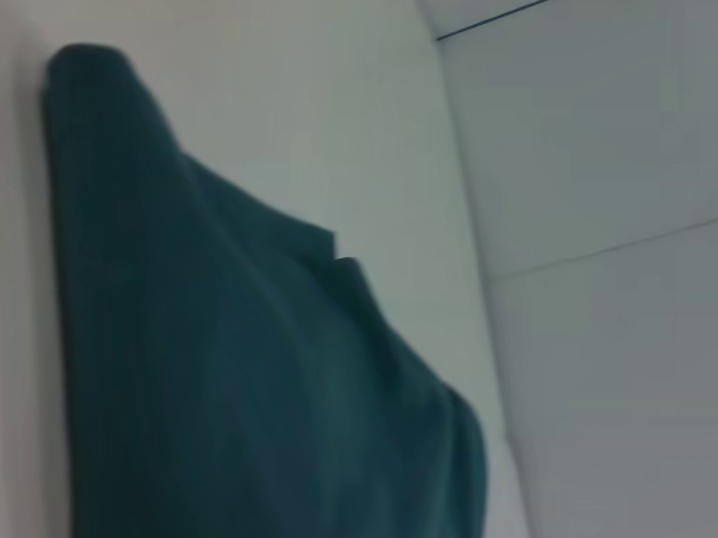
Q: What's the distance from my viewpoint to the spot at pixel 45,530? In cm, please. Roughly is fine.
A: Its depth is about 24 cm.
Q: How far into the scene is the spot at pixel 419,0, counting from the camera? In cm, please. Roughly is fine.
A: 110 cm.
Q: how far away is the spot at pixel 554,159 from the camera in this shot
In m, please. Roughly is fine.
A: That's 1.02 m.
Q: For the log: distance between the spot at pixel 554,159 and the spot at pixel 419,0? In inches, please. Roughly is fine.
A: The distance is about 11 in.
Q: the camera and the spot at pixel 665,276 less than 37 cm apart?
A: no
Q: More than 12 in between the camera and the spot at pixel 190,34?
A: yes
